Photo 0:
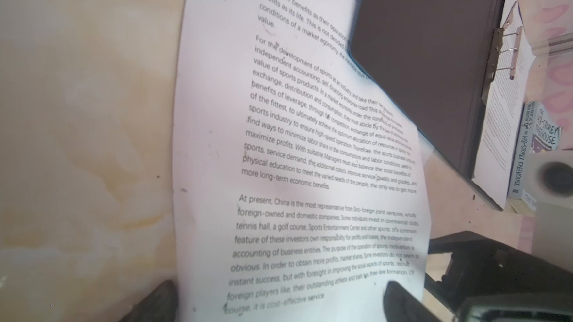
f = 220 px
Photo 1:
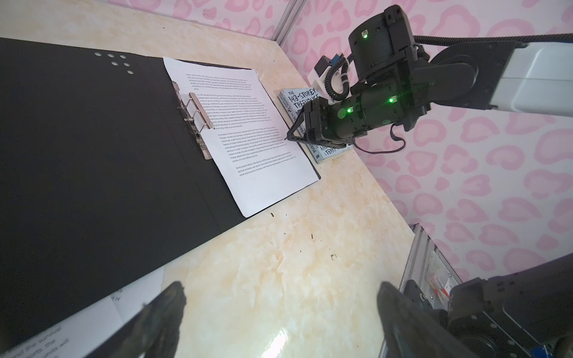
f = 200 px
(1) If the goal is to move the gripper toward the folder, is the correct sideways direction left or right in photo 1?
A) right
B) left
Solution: B
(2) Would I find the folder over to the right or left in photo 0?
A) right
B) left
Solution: A
